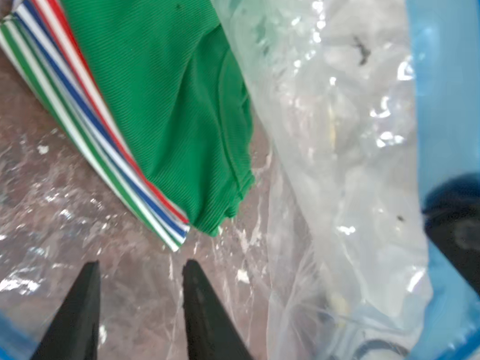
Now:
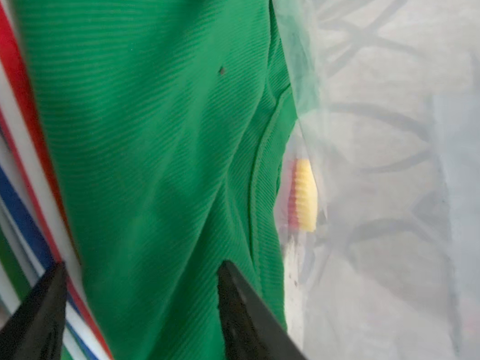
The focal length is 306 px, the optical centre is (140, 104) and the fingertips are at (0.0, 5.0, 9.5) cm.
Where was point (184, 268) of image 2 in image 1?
[172, 109]
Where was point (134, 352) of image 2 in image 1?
[149, 159]
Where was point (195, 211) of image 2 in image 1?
[173, 78]
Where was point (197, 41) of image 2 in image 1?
out of view
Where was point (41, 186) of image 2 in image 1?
[84, 74]
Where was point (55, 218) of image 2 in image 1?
[93, 89]
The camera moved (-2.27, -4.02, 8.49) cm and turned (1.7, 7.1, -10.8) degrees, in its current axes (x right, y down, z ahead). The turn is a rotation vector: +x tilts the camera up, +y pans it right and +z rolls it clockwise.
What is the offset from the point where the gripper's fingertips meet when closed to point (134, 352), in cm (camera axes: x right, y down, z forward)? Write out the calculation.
In image 1: (149, 159)
Lens distortion: small
Corrected for the turn = (149, 159) rotated by (-1.7, -7.1, 10.8) degrees = (100, 166)
Parallax in y = 166 - 352 = -186 px
Pixels from centre = 166 - 104 = 62 px
Depth = (focal length * move down - pixels from centre * move ahead) / parallax = (306 * (-4.02) - 62 * 8.49) / (-186) = (-1230.12 - 526.38) / (-186) = -1756.5 / (-186) = 9.4 cm
Right of the camera ≈ -0.2 cm
Down from the camera ≈ 7.2 cm
From the fingertips = (right, down, depth) - fingertips = (-0.2, 7.2, 9.4) - (0.0, 5.0, 9.5) = (-0.2, 2.2, -0.1) cm
Is that point where the fingertips would close? no
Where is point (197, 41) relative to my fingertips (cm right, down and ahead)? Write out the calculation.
In image 1: out of view, so can't triangulate
Depth by eye ≈ 10.5 cm
Right of the camera ≈ 2.0 cm
Down from the camera ≈ -2.0 cm
From the fingertips = (right, down, depth) - fingertips = (2.0, -2.0, 10.5) - (0.0, 5.0, 9.5) = (2.0, -7.0, 1.0) cm
Is that point where the fingertips would close? no
